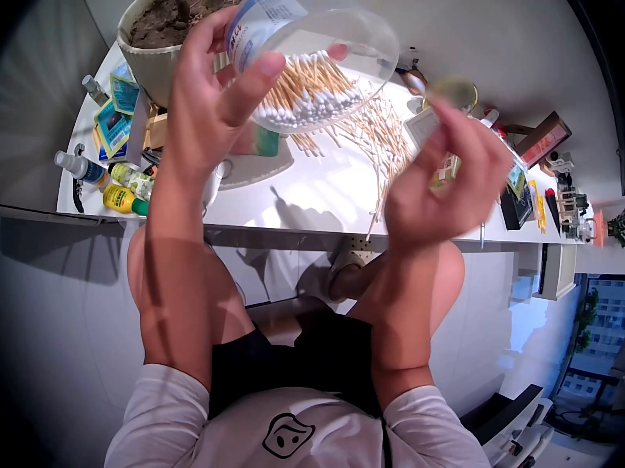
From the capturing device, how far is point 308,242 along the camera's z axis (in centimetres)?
112.9

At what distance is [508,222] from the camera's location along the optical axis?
448mm

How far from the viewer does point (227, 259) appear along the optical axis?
0.64m

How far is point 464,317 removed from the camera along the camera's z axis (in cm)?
90.2

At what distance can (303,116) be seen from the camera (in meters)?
0.18

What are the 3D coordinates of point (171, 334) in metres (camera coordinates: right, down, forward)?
(-0.129, 0.093, 0.178)

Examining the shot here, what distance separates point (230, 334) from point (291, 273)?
0.43 meters

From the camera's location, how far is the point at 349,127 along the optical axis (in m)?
0.35

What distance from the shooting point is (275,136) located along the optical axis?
322mm

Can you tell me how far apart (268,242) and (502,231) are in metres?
0.94

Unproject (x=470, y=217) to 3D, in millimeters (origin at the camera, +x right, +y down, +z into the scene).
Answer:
(89, -8, 115)

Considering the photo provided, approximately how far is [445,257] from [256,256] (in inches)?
20.05

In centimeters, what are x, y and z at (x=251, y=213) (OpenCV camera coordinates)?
(-8.3, -2.7, 32.0)

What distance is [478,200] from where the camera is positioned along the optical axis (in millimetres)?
108

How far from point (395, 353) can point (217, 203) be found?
11.66 inches

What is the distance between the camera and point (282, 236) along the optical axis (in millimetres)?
1113
